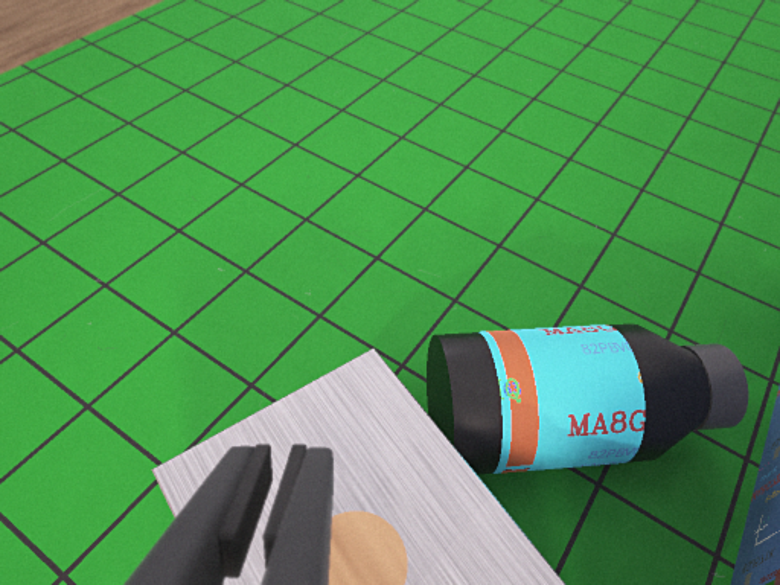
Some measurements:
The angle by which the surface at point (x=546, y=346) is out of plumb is 75°.
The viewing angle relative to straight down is 40°.
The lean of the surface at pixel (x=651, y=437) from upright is 22°.
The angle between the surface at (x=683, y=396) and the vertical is 45°.
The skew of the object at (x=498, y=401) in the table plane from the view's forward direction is 80°.
